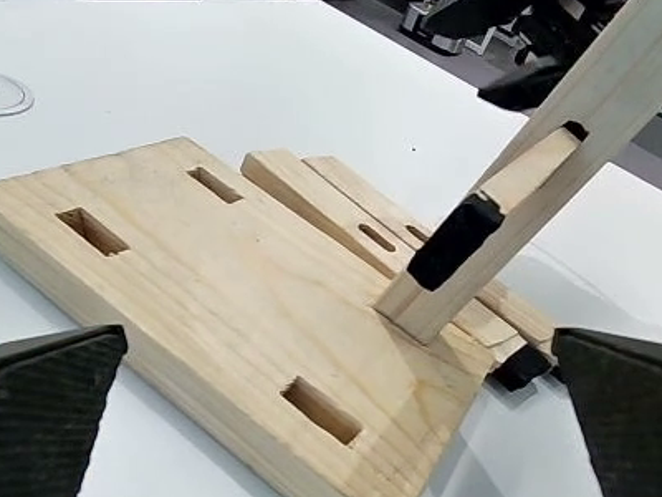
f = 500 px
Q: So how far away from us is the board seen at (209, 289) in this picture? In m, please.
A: 0.233m
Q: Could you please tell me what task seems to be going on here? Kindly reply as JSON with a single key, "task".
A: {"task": "assembling a small piece of wooden furniture by fitting legs into the slots of a board"}
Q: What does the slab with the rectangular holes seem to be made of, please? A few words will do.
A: Light-coloured wood
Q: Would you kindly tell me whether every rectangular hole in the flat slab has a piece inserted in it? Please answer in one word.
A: No
